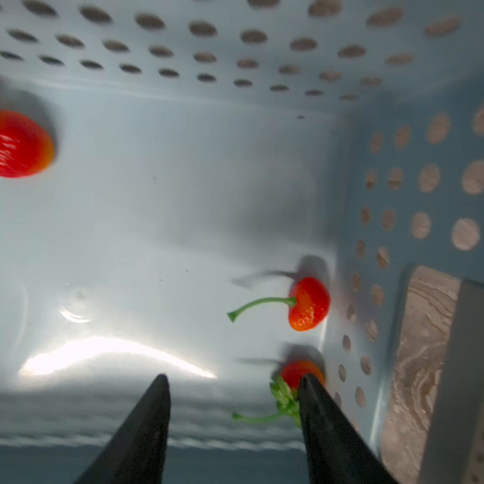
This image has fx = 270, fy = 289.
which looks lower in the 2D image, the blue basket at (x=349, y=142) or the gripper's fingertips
The gripper's fingertips are lower in the 2D image.
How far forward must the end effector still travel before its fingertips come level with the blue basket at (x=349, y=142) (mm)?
Estimated 83 millimetres.
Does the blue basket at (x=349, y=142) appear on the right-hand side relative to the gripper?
Yes.
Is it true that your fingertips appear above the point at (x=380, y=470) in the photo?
Yes.
